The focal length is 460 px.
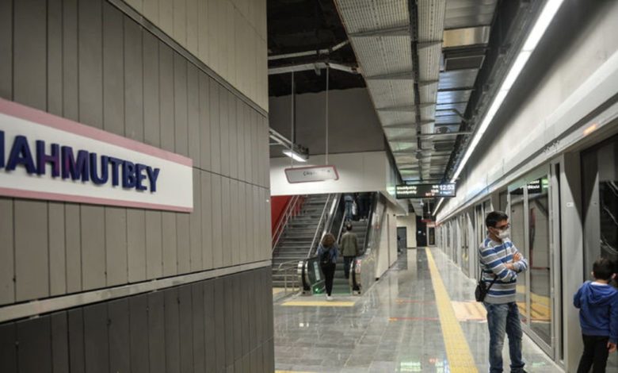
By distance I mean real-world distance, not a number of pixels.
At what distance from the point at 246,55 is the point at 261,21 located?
0.63m

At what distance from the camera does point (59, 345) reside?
1.86 meters

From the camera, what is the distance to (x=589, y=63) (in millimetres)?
3805

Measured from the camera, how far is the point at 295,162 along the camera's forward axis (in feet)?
38.1

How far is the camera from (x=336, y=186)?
436 inches

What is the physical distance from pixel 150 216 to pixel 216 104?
1184mm

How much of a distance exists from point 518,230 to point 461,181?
32.9 ft

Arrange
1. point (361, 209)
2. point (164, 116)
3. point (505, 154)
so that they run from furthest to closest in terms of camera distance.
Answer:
point (361, 209) → point (505, 154) → point (164, 116)

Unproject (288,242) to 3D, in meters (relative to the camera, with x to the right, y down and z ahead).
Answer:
(-0.63, 1.73, 14.38)

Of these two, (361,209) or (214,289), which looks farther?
(361,209)

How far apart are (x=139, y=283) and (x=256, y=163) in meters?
1.96

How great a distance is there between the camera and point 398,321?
7.13 metres

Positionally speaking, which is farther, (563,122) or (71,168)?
(563,122)

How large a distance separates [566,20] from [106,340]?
4.65 metres

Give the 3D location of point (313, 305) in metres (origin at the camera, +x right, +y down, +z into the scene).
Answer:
(0.08, 2.28, 8.91)

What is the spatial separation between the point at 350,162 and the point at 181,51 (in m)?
8.44

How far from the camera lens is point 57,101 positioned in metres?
1.91

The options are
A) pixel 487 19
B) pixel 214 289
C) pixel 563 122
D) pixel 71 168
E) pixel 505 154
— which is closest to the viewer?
pixel 71 168

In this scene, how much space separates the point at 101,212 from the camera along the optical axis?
6.98ft

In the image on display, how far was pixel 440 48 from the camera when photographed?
4922 millimetres

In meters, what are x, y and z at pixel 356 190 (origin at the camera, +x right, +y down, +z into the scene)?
(1.12, 0.08, 11.00)

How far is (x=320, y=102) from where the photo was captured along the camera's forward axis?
1166 cm

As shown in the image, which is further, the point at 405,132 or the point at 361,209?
the point at 361,209
